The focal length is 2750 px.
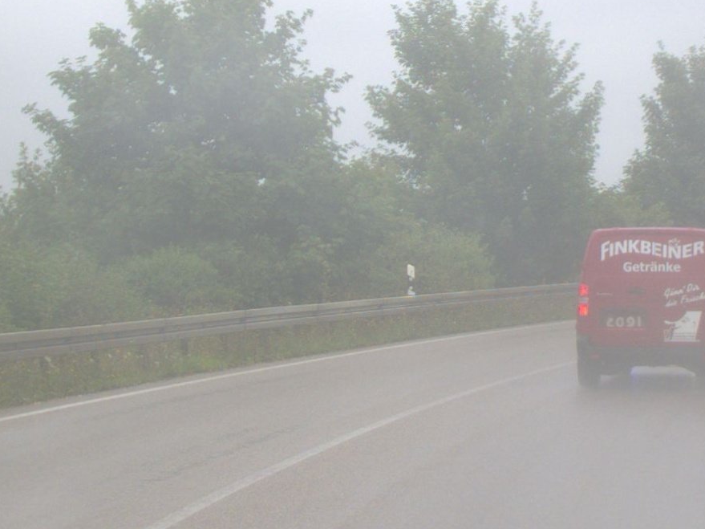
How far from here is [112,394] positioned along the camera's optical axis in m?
30.0

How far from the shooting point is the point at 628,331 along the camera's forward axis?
31497mm

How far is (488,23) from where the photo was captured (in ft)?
221

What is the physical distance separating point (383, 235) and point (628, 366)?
18.5 meters

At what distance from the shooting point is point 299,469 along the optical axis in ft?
65.1

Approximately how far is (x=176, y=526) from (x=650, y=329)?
16480 mm

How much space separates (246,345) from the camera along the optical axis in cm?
3924

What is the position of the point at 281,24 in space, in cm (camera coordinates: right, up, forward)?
(-133, 443, 5118)

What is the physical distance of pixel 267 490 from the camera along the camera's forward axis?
18.3 meters

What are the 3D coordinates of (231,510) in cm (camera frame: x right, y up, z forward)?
(-74, -150, 1686)

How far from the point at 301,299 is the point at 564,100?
64.5ft

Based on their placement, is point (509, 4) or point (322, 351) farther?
point (509, 4)

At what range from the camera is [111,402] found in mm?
28470

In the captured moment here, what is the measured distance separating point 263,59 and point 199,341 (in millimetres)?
14408

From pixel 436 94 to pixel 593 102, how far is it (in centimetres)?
396

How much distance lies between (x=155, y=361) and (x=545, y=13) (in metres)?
34.3

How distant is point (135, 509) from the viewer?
55.2 feet

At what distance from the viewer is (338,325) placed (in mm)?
44962

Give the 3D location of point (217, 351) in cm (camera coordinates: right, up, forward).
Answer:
(-179, -114, 3654)
